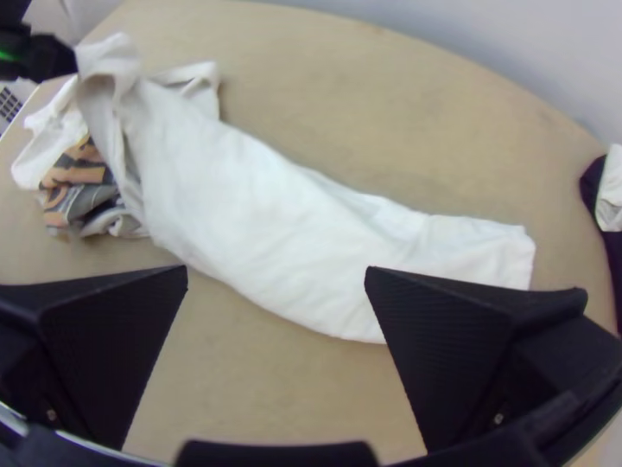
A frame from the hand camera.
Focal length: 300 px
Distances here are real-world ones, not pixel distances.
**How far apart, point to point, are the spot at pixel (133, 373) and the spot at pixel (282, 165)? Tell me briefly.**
Looks like 7.5 inches.

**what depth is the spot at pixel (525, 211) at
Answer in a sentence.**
I'd estimate 10.9 inches.

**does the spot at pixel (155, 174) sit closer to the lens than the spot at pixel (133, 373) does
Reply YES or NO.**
NO

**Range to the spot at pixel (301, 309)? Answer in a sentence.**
The spot at pixel (301, 309) sits about 8.9 inches away.

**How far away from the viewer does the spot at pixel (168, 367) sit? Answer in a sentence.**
The spot at pixel (168, 367) sits about 9.1 inches away.

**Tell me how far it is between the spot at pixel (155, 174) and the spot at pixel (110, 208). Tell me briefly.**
Around 3.2 inches.

